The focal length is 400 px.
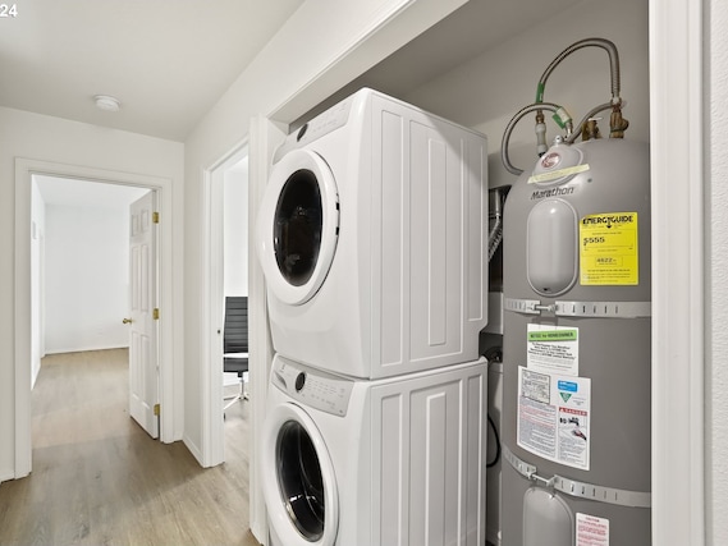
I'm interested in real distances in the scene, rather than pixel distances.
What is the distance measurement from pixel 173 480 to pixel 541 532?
2.36 meters

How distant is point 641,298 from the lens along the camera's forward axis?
932mm

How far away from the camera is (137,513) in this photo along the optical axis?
2226mm

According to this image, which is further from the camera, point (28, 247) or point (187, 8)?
point (28, 247)

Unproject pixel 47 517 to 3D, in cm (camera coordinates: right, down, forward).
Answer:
(-172, 133, 220)

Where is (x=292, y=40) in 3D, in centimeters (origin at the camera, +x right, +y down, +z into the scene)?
(-31, -101, 173)

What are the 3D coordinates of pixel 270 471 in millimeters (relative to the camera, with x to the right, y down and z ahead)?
(-364, 774, 1566)

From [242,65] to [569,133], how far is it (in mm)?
1731

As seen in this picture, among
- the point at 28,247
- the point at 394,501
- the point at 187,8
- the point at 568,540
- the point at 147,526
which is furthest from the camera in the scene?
the point at 28,247

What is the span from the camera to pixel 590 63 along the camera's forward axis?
1.45 metres

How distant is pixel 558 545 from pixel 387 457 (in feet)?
1.63

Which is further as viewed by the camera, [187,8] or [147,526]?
[147,526]

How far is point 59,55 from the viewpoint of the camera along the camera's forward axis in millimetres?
2012

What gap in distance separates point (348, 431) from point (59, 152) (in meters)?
2.91

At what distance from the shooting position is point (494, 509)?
171cm

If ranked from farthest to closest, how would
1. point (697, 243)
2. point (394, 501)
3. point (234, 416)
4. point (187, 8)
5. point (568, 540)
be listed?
1. point (234, 416)
2. point (187, 8)
3. point (394, 501)
4. point (568, 540)
5. point (697, 243)

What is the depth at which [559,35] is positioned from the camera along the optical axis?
1.54 m

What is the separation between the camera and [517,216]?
3.93ft

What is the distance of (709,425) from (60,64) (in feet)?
9.50

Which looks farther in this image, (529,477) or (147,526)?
(147,526)

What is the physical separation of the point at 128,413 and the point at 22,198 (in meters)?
2.18

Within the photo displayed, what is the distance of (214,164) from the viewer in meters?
2.66

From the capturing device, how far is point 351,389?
3.93 feet
